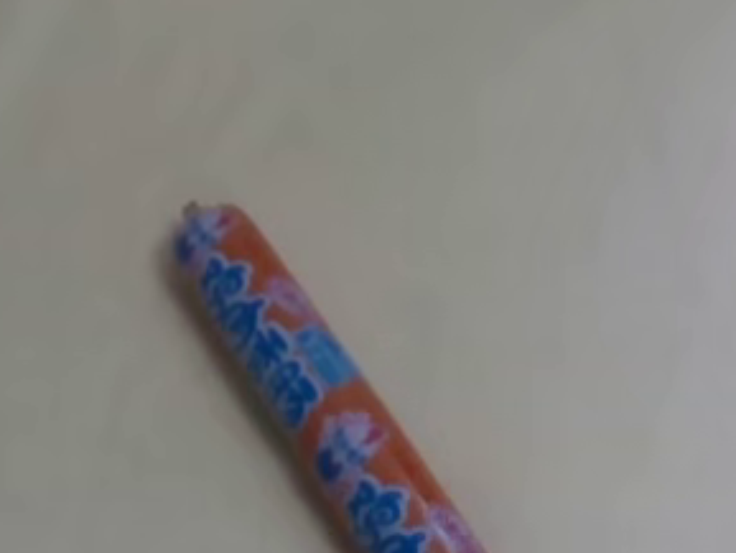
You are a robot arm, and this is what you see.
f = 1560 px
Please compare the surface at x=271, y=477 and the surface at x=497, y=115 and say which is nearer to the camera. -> the surface at x=271, y=477
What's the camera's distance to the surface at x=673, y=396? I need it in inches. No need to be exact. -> 18 inches
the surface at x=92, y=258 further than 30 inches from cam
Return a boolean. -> false
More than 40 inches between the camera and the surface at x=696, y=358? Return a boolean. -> false
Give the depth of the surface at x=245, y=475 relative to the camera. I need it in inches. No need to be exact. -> 17 inches
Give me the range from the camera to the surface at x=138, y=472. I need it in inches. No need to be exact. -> 17 inches
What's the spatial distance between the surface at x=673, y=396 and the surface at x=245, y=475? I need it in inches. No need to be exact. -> 5 inches
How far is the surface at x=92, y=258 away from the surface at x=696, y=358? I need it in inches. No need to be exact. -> 7 inches
